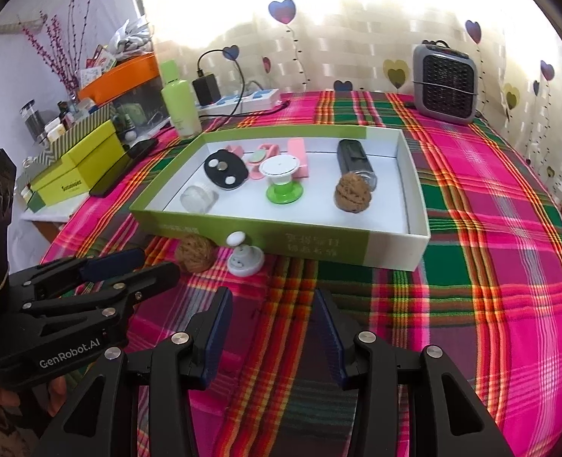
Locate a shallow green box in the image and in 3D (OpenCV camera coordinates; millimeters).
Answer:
(273,238), at (-5, 6, 152)

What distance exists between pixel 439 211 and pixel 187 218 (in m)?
0.207

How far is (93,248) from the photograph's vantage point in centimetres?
21.7

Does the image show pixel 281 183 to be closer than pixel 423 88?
Yes

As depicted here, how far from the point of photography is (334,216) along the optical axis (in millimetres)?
183

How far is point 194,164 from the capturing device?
26.9 cm

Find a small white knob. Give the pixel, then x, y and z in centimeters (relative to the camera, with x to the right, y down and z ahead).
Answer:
(244, 261), at (-2.4, 2.1, 15.0)

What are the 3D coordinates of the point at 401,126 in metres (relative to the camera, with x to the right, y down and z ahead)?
(0.178, -0.150, 0.289)

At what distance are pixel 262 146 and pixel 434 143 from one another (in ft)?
0.742

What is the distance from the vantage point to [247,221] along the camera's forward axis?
0.146m

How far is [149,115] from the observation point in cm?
51.2

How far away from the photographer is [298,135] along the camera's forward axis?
0.799ft

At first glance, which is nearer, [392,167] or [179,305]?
[179,305]

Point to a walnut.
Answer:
(352, 196)

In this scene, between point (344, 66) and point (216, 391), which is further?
point (344, 66)

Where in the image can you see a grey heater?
(445,82)

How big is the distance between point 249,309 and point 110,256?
4.56 inches

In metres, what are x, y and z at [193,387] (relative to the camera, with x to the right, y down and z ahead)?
(-0.029, 0.053, 0.062)

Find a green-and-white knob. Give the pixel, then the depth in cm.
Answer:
[282, 181], 19.1 cm

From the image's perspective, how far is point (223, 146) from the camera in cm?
28.0

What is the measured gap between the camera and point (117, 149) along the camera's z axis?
0.415 m

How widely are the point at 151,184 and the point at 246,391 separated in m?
0.203
